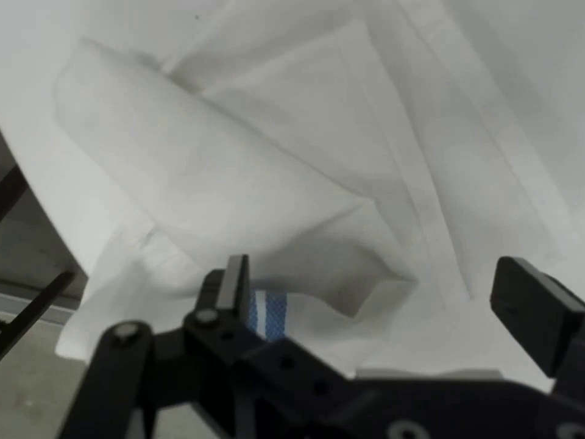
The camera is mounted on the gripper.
[request] At what distance from the camera does the surface at (396, 254) appear?
[reply] 0.222 meters.
[request] What distance separates the surface at (478, 112) from the camera?
[reply] 0.191 meters.
[request] The surface at (542, 42): more than 0.08 meters from the lens or not?
[reply] Yes.
